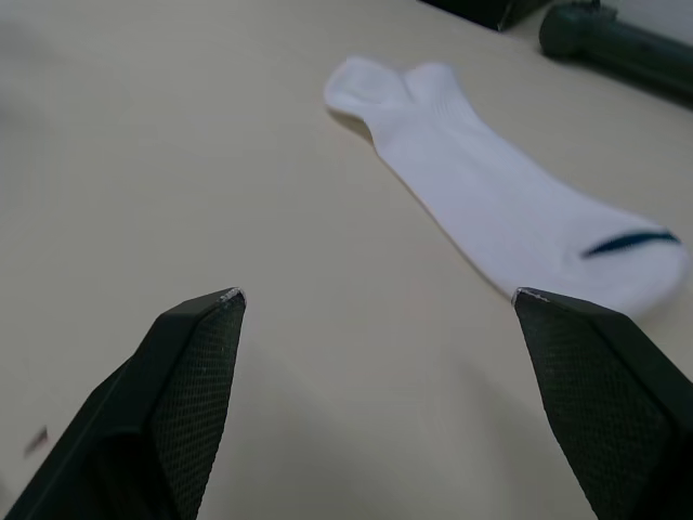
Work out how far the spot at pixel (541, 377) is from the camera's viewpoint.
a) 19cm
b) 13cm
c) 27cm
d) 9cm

d

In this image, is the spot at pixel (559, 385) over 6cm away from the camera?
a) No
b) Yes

b

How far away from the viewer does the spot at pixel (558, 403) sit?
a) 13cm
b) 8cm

b

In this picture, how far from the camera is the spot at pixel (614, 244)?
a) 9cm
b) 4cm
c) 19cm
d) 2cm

c

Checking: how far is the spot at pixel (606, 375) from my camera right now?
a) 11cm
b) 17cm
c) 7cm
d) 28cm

c

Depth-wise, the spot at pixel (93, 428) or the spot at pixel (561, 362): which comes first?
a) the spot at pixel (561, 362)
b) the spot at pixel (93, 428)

b

